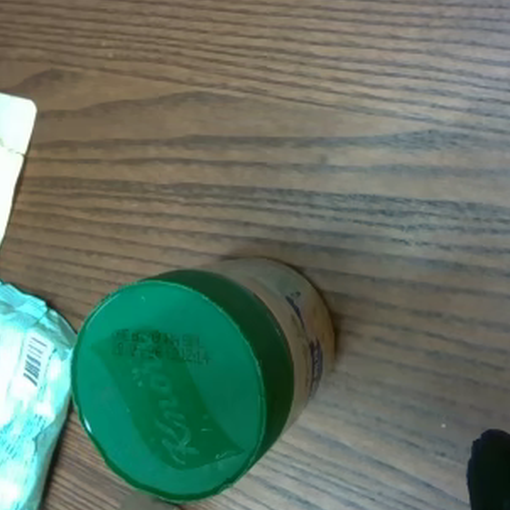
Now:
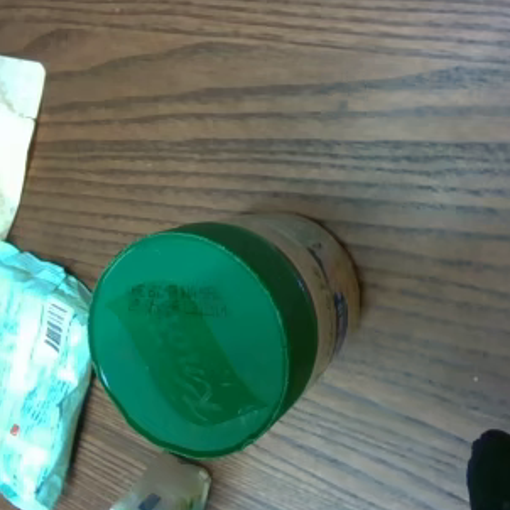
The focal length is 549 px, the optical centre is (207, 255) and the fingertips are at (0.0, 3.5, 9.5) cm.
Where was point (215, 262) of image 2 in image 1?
[198, 311]
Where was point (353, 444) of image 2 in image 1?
[325, 487]
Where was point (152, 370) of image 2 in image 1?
[133, 413]
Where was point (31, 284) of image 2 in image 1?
[12, 317]
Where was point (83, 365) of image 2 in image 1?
[61, 400]
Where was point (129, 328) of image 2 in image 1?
[111, 371]
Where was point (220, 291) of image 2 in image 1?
[202, 338]
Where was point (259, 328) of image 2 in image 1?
[238, 376]
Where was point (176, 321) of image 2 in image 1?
[158, 366]
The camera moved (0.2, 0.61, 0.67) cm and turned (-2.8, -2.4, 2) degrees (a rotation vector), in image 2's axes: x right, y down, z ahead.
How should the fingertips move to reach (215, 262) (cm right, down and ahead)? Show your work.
In image 1: (198, 311)
Lens distortion: small
Without the rotation = (198, 311) rotated by (2.8, 2.4, -2) degrees = (222, 284)
Parallax in y = 284 - 262 = 22 px
Pixels from centre = 284 - 255 = 29 px
Depth = (focal length × move down - pixels from centre × move ahead) / parallax = (549 × 0.61 - 29 × 0.67) / 22 = (334.89 - 19.43) / 22 = 315.46 / 22 = 14.3 cm
Right of the camera = (x - centre x) × depth / focal length = (215 - 207) × 14.3 / 549 = 0.2 cm
Down from the camera = (y - centre y) × depth / focal length = (262 - 255) × 14.3 / 549 = 0.2 cm
Offset = (right, down, depth) - fingertips = (0.2, 0.2, 14.3) - (0.0, 3.5, 9.5) = (0.2, -3.3, 4.8) cm
Is that point where the fingertips would close? no
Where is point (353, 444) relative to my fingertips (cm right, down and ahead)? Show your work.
In image 1: (325, 487)
Lens distortion: small, but the parallax is too slight for a reliable depth
Estimated depth ≈ 22.2 cm
Right of the camera = (x - centre x) × depth / focal length = (353 - 207) × 22.2 / 549 = 5.9 cm
Down from the camera = (y - centre y) × depth / focal length = (444 - 255) × 22.2 / 549 = 7.6 cm
Offset = (right, down, depth) - fingertips = (5.9, 7.6, 22.2) - (0.0, 3.5, 9.5) = (5.9, 4.1, 12.7) cm
Is that point where the fingertips would close? no
